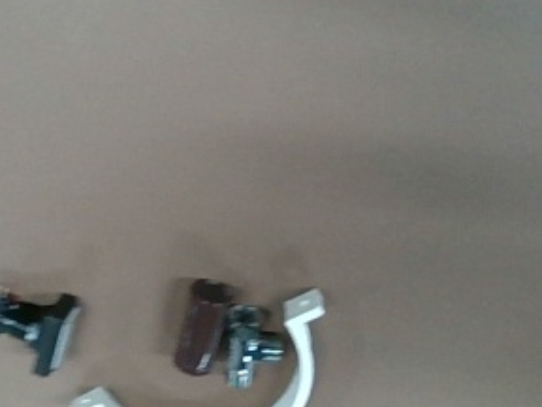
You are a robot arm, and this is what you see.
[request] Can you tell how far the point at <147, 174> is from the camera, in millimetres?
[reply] It's about 465 mm away.
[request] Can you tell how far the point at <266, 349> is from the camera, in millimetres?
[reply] It's about 506 mm away.
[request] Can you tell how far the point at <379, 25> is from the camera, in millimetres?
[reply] It's about 438 mm away.
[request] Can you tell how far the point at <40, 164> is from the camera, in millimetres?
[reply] It's about 456 mm away.
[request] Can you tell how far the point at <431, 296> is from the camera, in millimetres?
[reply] It's about 517 mm away.
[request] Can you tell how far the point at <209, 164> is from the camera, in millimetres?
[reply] It's about 465 mm away.
